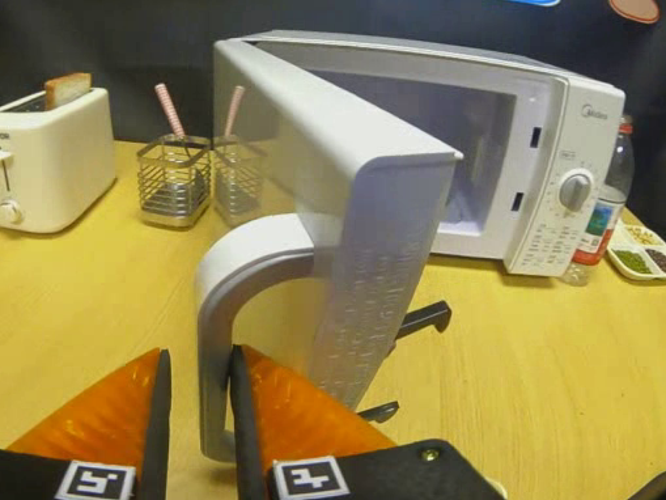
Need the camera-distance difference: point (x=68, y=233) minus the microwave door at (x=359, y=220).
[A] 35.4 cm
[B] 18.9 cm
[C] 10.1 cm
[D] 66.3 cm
[A] 35.4 cm
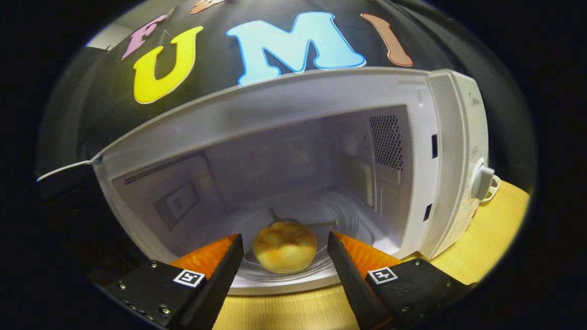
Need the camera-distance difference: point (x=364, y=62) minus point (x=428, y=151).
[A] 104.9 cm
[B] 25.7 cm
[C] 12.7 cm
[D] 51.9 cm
[B] 25.7 cm
